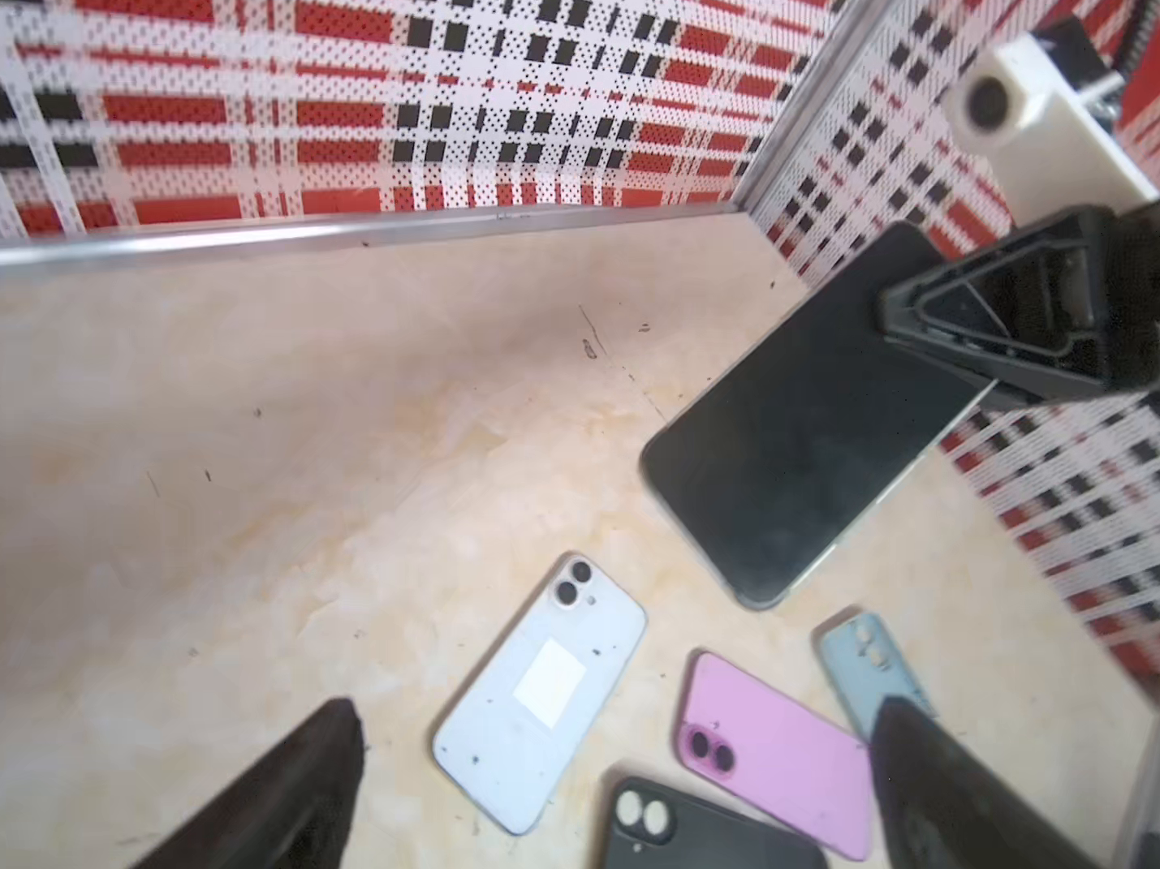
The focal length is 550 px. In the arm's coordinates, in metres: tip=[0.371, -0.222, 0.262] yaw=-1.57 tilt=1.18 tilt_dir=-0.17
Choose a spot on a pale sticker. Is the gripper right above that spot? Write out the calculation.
Pale sticker: at (546, 687)
Where the gripper would land: (426, 845)
Error right in the picture: about 0.056 m
Error up in the picture: about 0.073 m
Picture right, in the arm's axes = (cos(yaw), sin(yaw)) = (cos(-1.57), sin(-1.57)) = (0.001, -1.000)
Picture up, in the arm's axes = (-sin(yaw), cos(yaw)) = (1.000, 0.001)
Move = error right * picture right + error up * picture up = 0.056 * (0.001, -1.000) + 0.073 * (1.000, 0.001) = (0.073, -0.056) m
New position = tip + move = (0.371, -0.222) + (0.073, -0.056) = (0.444, -0.278) m
Length of the move = sqrt(0.073^2 + (-0.056)^2) = 0.092 m
Lined up (within 0.02 m)? 0.092 >= 0.02, so no
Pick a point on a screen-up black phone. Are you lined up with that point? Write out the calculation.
Screen-up black phone: at (817, 420)
Where the gripper would land: (426, 845)
Error right in the picture: about 0.090 m
Error up in the picture: about 0.106 m
Picture right, in the arm's axes = (cos(yaw), sin(yaw)) = (cos(-1.57), sin(-1.57)) = (0.001, -1.000)
Picture up, in the arm's axes = (-sin(yaw), cos(yaw)) = (1.000, 0.001)
Move = error right * picture right + error up * picture up = 0.090 * (0.001, -1.000) + 0.106 * (1.000, 0.001) = (0.106, -0.090) m
New position = tip + move = (0.371, -0.222) + (0.106, -0.090) = (0.477, -0.312) m
Length of the move = sqrt(0.106^2 + (-0.090)^2) = 0.139 m
Lined up (within 0.02 m)? 0.139 >= 0.02, so no
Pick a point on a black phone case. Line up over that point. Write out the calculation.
Black phone case: at (725, 863)
Where the gripper would land: (426, 845)
Error right in the picture: about 0.172 m
Error up in the picture: about -0.006 m
Picture right, in the arm's axes = (cos(yaw), sin(yaw)) = (cos(-1.57), sin(-1.57)) = (0.001, -1.000)
Picture up, in the arm's axes = (-sin(yaw), cos(yaw)) = (1.000, 0.001)
Move = error right * picture right + error up * picture up = 0.172 * (0.001, -1.000) + (-0.006) * (1.000, 0.001) = (-0.006, -0.172) m
New position = tip + move = (0.371, -0.222) + (-0.006, -0.172) = (0.365, -0.394) m
Length of the move = sqrt((-0.006)^2 + (-0.172)^2) = 0.172 m
Lined up before moving (within 0.02 m)? 0.172 >= 0.02, so no
